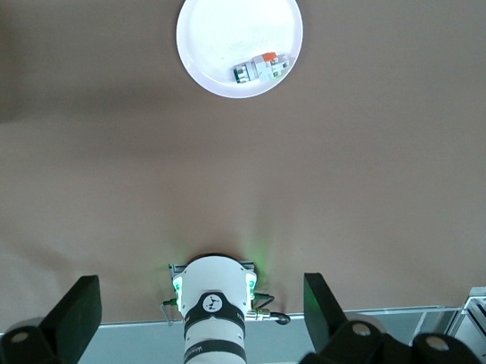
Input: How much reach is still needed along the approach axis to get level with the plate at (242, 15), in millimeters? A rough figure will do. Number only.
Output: 364
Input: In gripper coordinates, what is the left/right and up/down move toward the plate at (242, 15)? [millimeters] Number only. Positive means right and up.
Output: (39, 221)
